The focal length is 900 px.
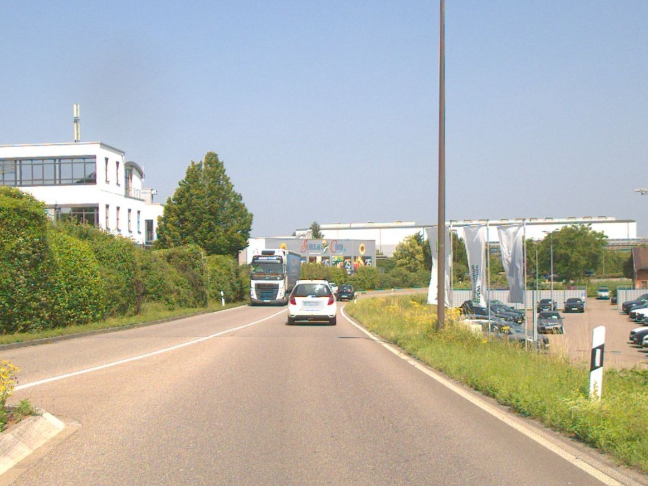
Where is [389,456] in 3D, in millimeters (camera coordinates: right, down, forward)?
(564, 1750, 7735)

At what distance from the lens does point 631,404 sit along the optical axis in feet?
31.5

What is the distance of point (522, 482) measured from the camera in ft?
22.4

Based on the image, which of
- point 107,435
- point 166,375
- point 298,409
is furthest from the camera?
point 166,375

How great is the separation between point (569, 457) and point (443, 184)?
38.0 feet

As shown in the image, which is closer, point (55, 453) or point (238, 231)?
point (55, 453)

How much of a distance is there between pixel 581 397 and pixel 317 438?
10.5 ft

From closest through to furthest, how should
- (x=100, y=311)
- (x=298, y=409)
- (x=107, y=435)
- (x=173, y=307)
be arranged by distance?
(x=107, y=435) < (x=298, y=409) < (x=100, y=311) < (x=173, y=307)

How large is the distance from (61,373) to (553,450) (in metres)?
9.04

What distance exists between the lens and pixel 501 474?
7131 mm

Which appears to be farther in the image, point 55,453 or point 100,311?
point 100,311

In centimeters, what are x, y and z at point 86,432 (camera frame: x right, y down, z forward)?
(-229, 174, 854)

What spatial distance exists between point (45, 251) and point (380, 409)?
16.9 meters

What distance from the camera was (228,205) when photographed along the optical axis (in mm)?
70866

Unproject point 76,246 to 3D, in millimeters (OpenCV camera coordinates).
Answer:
(-8362, 99, 30028)

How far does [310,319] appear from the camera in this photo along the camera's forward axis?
3138 centimetres

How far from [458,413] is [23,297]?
16710mm

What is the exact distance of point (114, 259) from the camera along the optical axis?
34.3 metres

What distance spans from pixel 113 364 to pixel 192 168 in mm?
53010

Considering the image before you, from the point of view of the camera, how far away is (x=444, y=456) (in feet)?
25.7

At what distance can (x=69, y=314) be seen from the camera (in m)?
28.4

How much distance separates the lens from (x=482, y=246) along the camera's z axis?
1647 inches

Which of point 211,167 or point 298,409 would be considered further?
point 211,167
